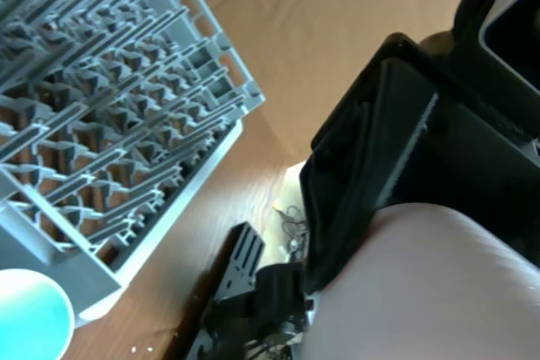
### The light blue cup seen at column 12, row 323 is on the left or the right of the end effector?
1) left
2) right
1) left

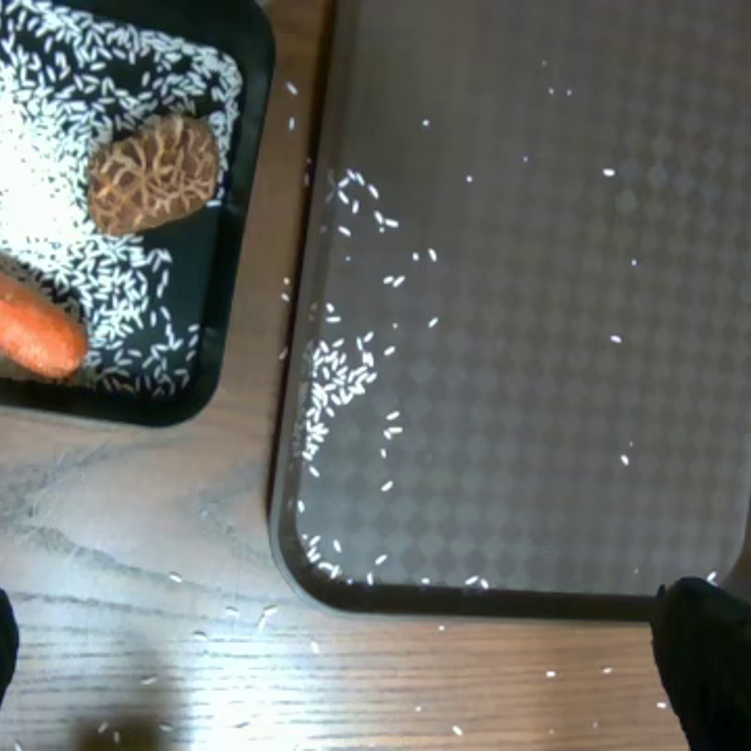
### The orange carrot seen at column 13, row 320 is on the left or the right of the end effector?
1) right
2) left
2) left

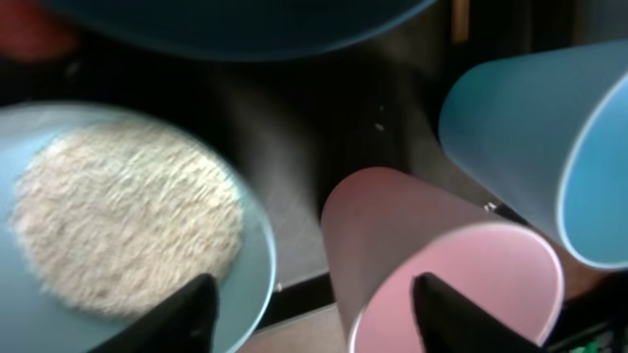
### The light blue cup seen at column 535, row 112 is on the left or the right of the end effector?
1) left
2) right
2) right

